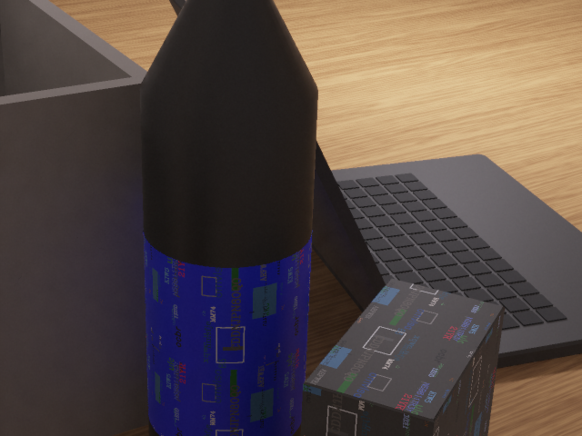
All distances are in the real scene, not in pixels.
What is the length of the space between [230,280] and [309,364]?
21.8 cm

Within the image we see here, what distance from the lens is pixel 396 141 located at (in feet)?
3.702

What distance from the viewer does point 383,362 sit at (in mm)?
501

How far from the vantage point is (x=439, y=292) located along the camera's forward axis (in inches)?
22.03

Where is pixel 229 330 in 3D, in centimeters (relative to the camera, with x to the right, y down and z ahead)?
(-3.1, 5.6, 57.3)

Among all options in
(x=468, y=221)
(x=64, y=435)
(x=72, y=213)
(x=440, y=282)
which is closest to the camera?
(x=72, y=213)

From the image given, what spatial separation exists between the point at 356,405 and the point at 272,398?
129mm

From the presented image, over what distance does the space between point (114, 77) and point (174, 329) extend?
15.0 centimetres

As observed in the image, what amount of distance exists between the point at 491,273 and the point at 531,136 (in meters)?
0.331

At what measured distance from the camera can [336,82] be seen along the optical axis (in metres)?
1.283

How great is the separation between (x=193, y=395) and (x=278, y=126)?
6.10 inches

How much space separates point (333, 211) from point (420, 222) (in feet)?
0.894

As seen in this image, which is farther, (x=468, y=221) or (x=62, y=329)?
(x=468, y=221)

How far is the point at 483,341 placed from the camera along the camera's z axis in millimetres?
521

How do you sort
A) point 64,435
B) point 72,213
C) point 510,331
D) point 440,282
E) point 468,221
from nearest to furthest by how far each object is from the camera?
point 72,213 < point 64,435 < point 510,331 < point 440,282 < point 468,221

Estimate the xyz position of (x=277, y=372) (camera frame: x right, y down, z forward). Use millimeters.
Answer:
(-7, 81, 596)

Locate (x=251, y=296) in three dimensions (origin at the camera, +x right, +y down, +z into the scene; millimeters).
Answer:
(-20, 39, 566)

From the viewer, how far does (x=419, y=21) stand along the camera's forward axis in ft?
4.973

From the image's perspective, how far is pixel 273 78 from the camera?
0.530m

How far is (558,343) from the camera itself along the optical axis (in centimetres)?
77.5

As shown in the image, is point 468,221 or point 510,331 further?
point 468,221

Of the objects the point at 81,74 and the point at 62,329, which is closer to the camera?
the point at 62,329

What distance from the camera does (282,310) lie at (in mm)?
580
